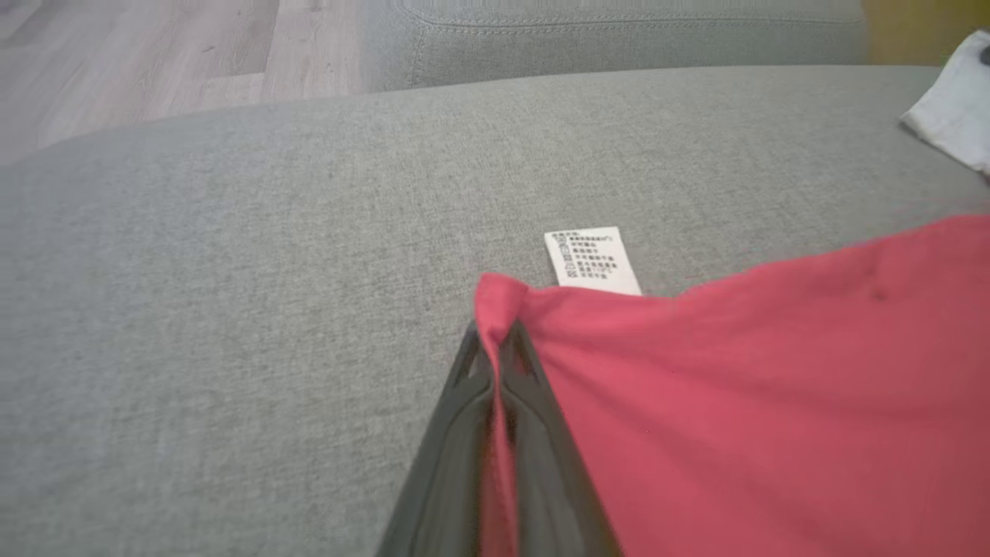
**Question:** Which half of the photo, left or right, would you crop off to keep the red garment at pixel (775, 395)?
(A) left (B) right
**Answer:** (A)

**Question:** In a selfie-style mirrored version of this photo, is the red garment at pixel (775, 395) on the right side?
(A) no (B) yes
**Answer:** (A)

